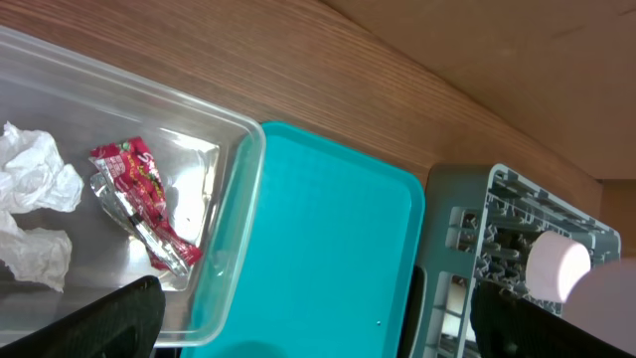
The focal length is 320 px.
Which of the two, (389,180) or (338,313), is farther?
(389,180)

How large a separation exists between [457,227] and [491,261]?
13.8cm

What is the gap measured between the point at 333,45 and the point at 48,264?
0.399 meters

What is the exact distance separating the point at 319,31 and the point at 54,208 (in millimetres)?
359

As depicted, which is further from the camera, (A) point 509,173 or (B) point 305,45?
(A) point 509,173

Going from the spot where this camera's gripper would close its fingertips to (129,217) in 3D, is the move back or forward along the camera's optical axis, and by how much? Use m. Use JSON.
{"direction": "forward", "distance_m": 0.182}

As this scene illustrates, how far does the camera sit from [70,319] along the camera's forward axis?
6.6 centimetres

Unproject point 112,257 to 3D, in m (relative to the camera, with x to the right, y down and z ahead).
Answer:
(-0.197, 0.074, 0.305)

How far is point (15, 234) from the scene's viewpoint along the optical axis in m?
0.253

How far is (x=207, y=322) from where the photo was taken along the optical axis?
0.263 m

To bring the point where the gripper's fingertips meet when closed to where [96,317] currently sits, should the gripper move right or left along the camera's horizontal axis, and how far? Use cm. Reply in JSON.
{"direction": "left", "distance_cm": 4.6}

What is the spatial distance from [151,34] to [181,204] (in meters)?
0.179

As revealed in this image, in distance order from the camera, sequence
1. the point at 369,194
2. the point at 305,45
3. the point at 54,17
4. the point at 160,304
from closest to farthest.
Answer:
the point at 160,304, the point at 54,17, the point at 305,45, the point at 369,194

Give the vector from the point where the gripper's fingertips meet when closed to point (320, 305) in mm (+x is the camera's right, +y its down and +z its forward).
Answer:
(3, 133, 331)

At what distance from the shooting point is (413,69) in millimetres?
529

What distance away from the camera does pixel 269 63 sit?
15.68 inches

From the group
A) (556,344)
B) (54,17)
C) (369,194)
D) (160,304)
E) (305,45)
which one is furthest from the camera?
(369,194)

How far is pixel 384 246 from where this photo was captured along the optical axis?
1.587ft

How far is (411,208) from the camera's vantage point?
1.676 feet

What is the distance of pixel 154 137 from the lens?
325 mm

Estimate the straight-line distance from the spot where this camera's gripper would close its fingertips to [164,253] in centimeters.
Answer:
24.6

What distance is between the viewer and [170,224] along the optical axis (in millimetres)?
330

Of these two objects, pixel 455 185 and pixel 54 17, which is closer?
pixel 54 17

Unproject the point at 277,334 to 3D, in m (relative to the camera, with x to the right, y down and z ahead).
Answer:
(-0.050, 0.190, 0.394)

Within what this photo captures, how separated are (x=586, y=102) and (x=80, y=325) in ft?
2.243

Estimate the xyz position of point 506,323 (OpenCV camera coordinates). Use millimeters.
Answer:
(46, 35, 78)

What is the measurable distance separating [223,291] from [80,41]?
26.9 centimetres
